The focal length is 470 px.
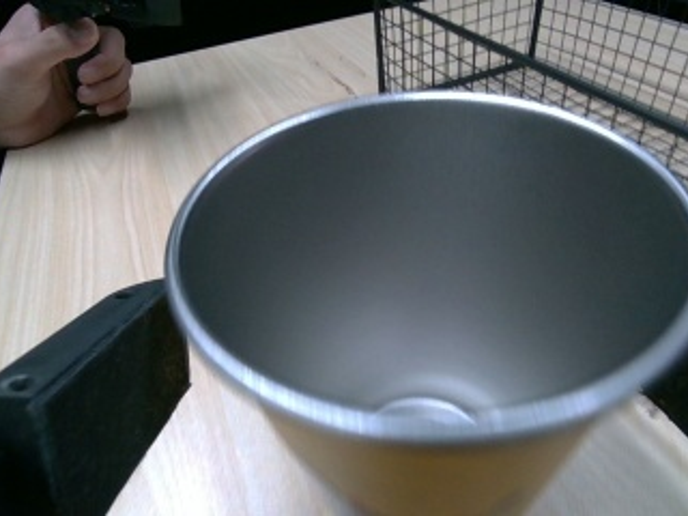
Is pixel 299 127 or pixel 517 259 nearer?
pixel 299 127

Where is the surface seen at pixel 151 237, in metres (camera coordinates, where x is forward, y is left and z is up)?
(0.267, 0.107, 0.011)

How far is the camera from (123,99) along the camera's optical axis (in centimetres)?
37.9

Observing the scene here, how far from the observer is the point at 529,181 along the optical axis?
109mm

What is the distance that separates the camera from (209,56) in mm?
488

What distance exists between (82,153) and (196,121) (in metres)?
0.085

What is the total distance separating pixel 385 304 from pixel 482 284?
2.8 cm

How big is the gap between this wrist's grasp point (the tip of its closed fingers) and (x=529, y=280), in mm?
35

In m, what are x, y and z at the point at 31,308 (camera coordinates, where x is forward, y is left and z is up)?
(0.234, 0.152, -0.025)

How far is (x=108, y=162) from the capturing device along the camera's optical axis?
13.28 inches

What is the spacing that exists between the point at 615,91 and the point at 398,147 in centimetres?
32.2

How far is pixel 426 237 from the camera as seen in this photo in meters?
0.129

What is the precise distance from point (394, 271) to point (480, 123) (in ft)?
0.162

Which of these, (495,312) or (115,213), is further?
(115,213)

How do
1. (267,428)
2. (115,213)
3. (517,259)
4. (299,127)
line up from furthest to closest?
(115,213)
(267,428)
(517,259)
(299,127)

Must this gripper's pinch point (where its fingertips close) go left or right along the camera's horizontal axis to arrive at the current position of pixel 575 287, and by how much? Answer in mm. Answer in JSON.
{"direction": "right", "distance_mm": 40}

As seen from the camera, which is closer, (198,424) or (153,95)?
(198,424)

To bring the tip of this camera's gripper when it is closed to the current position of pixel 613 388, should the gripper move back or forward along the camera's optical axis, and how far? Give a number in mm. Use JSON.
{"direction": "back", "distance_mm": 64}

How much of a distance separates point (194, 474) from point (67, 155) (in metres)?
0.284

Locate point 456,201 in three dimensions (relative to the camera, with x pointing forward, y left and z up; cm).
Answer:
(12.2, -3.0, 1.5)

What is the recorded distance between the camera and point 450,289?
0.134 metres

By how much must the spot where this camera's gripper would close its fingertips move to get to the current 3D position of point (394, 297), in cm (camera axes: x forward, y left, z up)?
(2.0, 0.0, -0.5)

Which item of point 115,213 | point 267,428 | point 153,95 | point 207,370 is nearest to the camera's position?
point 267,428

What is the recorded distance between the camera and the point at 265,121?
14.24 inches

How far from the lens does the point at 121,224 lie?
0.916 feet

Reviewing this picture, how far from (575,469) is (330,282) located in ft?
0.349

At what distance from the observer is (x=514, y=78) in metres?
0.376
